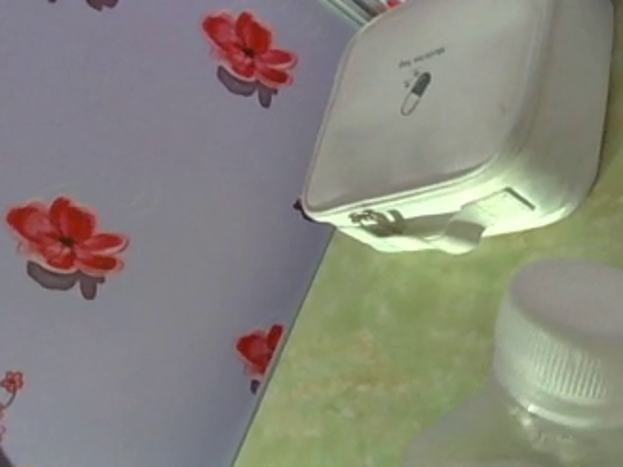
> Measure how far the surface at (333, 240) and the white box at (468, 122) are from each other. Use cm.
28 cm
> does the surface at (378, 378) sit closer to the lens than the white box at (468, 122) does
No
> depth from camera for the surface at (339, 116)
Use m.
0.69 m
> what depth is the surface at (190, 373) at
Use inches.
32 in
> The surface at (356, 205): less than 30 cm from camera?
No
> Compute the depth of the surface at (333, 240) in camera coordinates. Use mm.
777 mm
